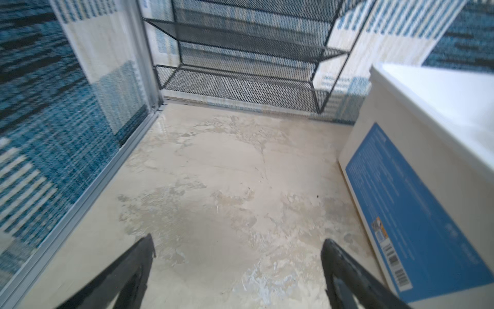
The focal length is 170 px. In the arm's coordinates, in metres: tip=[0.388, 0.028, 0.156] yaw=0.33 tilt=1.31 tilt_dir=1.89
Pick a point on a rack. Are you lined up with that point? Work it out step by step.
Rack: pixel (253, 57)
Where the gripper would land, going straight down: (228, 304)
Offset right in the image: about 0.043 m
Offset up in the image: about 0.390 m
Image right, in the arm's axes = (cos(yaw), sin(yaw)) = (cos(0.33), sin(0.33)) = (0.946, 0.324)
Image up, in the arm's axes = (-sin(yaw), cos(yaw)) = (-0.324, 0.946)
Move = offset right * image right + offset up * image up = 0.043 * (0.946, 0.324) + 0.390 * (-0.324, 0.946) = (-0.086, 0.383) m
Target = tip + move = (0.388, 0.028) + (-0.086, 0.383) = (0.302, 0.411) m
Length of the move = sqrt((-0.086)^2 + 0.383^2) = 0.393 m
Lined up (within 0.02 m)? 0.393 >= 0.02, so no
